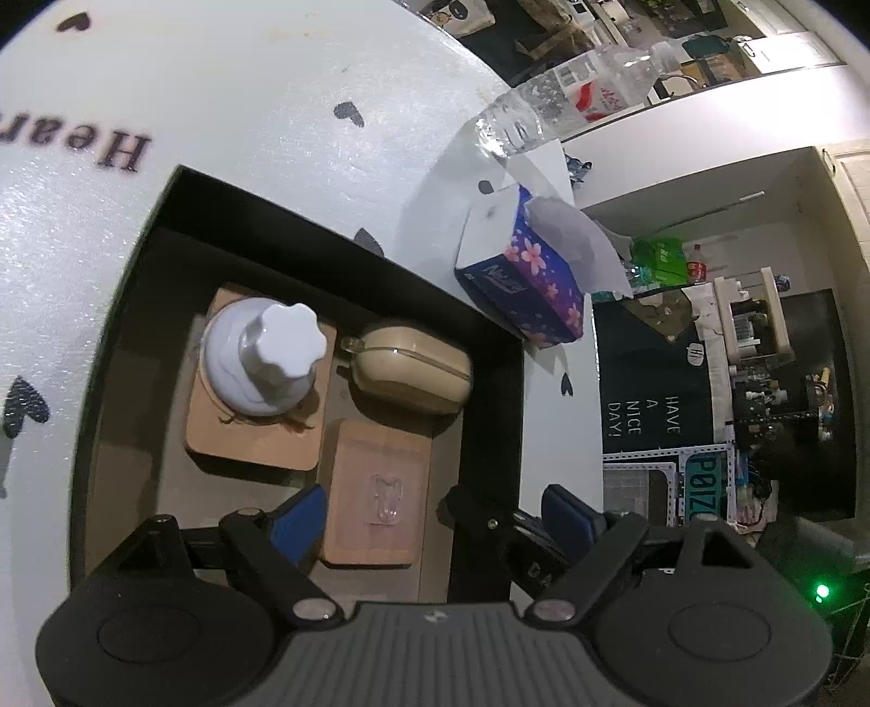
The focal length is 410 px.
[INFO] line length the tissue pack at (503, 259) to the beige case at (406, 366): 11.8 cm
